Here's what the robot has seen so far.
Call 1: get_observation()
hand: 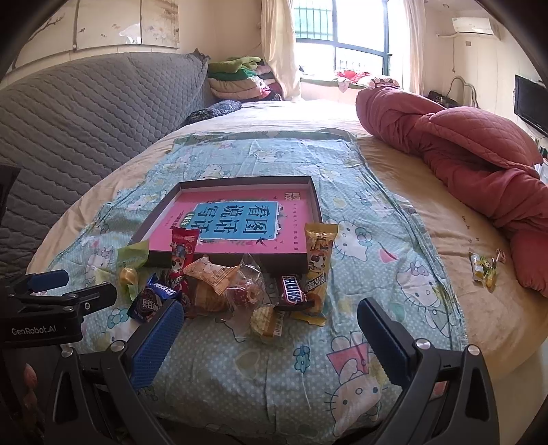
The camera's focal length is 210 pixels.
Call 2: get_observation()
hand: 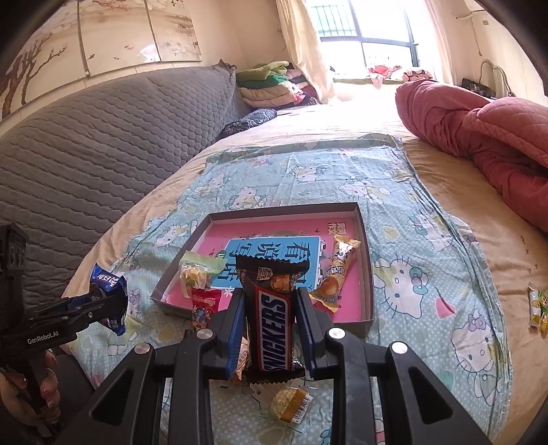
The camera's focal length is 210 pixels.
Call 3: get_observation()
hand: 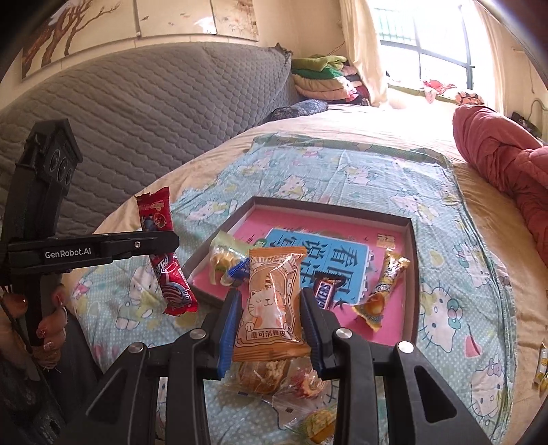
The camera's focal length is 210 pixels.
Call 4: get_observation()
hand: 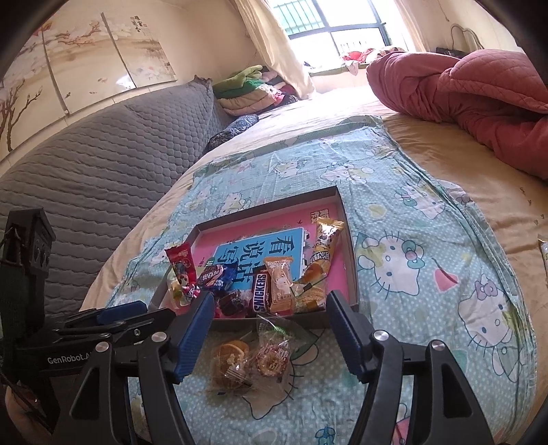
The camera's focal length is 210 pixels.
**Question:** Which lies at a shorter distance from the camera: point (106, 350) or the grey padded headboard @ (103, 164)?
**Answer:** Point (106, 350).

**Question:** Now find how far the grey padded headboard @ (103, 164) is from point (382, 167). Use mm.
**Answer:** 971 millimetres.

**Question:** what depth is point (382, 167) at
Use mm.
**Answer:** 391 millimetres.

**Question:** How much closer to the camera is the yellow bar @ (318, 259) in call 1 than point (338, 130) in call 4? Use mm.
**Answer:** 380 millimetres.

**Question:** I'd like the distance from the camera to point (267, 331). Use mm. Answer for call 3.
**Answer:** 91 millimetres.

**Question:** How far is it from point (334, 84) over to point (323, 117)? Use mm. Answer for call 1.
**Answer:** 1959 millimetres.

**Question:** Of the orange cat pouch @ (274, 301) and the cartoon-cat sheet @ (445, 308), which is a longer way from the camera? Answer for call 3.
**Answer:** The cartoon-cat sheet.

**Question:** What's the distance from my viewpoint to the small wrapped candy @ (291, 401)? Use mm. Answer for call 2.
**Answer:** 150 millimetres.

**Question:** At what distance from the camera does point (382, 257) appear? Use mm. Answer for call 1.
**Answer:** 291 millimetres.

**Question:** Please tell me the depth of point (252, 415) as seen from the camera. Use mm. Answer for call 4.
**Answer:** 151 millimetres.

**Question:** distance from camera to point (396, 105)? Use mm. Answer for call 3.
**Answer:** 1866 millimetres.

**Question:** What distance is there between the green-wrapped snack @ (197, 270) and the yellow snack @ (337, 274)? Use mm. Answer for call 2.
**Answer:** 206 millimetres.

